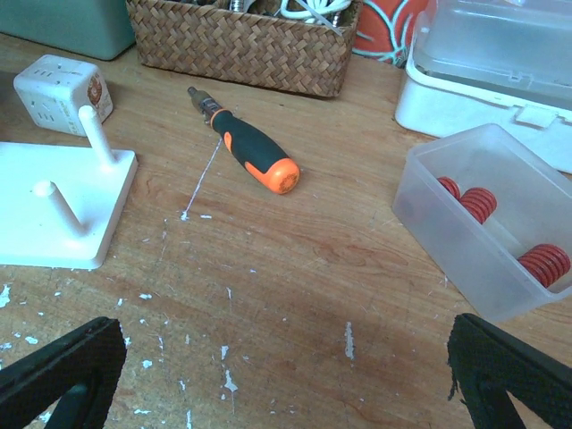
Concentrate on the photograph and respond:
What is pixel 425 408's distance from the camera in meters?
0.230

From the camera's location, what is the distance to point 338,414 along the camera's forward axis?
0.736ft

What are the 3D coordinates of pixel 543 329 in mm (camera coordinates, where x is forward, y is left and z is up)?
(273, -208, -93)

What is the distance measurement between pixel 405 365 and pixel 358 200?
0.152 meters

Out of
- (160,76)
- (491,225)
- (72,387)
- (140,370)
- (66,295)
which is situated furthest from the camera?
(160,76)

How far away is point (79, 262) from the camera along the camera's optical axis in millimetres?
263

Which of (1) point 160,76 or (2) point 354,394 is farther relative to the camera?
(1) point 160,76

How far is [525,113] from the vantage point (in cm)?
34.5

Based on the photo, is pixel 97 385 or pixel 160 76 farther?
pixel 160 76

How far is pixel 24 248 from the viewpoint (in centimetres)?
26.0

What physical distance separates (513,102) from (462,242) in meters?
0.185

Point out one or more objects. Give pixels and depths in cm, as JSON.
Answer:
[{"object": "white plug cube", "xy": [54, 89], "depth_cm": 31.4}, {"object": "small sticker", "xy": [95, 89], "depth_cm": 34.7}]

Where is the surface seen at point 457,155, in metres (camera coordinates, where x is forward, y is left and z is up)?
(0.327, -0.165, 0.054)

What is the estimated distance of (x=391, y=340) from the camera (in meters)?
0.257

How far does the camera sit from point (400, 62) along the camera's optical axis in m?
0.524

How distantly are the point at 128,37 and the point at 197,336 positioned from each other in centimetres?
39.4

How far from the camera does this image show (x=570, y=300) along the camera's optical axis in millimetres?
291

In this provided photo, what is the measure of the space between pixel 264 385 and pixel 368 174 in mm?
227
